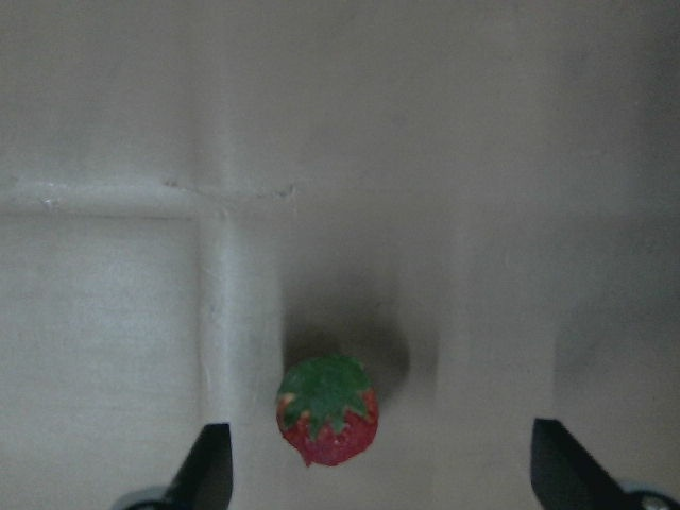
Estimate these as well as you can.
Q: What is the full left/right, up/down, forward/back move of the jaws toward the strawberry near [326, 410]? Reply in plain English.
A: 17 mm to the left, 15 mm up and 15 mm back to get there.
